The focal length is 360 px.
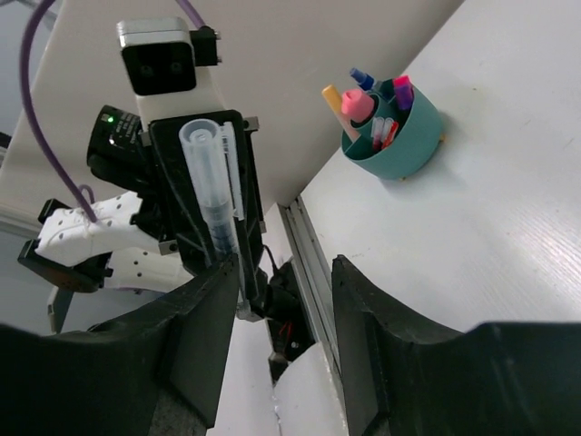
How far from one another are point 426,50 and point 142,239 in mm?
609

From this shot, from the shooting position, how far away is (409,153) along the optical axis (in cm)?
53.1

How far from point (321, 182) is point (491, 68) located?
380 mm

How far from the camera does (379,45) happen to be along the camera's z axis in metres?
0.720

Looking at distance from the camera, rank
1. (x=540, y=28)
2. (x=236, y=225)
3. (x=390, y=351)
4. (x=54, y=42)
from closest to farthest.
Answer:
(x=390, y=351) < (x=236, y=225) < (x=540, y=28) < (x=54, y=42)

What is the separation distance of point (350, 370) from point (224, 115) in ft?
0.609

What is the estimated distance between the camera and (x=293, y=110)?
76.6cm

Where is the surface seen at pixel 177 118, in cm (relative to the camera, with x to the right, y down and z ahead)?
(-7.8, -6.3, 23.0)

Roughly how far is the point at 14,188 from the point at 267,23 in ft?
1.944

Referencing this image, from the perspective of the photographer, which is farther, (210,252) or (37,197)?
(37,197)

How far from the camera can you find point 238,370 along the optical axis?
0.763 m

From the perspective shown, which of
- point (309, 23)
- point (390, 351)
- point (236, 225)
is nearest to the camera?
point (390, 351)

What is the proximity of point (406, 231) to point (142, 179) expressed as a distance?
392 millimetres

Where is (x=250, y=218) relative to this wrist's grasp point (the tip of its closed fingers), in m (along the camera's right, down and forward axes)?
(-0.029, -0.017, 0.108)

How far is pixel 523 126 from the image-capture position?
465 mm

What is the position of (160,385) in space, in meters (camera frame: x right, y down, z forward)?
(-0.026, 0.032, 0.067)

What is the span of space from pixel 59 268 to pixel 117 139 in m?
0.279

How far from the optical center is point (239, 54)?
67.7 cm

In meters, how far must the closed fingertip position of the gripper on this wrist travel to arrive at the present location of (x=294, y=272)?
0.588

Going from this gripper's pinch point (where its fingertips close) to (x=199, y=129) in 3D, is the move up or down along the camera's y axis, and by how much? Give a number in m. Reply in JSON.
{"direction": "up", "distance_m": 0.045}

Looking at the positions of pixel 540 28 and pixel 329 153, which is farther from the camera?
pixel 329 153

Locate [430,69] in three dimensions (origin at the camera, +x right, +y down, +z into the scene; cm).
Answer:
(24.2, -26.7, 64.8)

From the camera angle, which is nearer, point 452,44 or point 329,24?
point 452,44

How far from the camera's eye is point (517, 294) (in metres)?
0.394

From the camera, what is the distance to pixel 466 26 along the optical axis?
0.617 m

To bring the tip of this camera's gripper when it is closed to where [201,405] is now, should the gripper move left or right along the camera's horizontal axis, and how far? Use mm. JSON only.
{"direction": "left", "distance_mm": 20}

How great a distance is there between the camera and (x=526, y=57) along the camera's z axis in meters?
0.499
